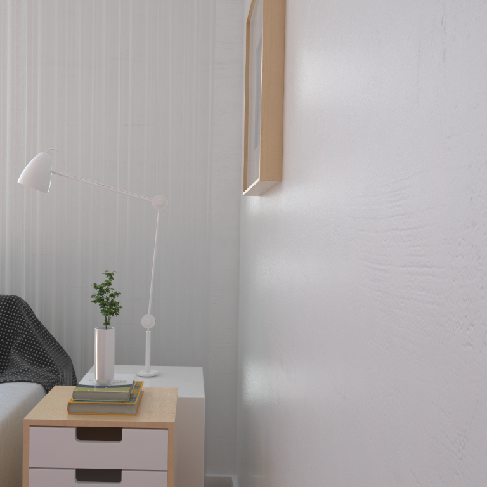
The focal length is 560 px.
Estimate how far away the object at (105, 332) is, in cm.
141.6
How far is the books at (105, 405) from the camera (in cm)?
143.7
